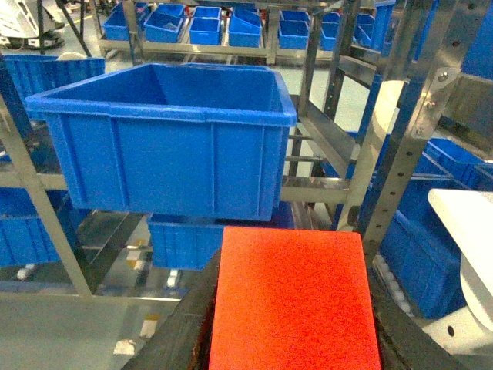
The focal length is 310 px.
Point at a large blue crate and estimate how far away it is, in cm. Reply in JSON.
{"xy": [166, 135], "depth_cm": 40.6}
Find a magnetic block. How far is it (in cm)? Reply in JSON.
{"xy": [293, 309], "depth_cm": 6.6}
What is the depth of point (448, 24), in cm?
47.4
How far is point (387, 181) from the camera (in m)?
0.659
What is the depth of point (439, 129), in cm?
60.2
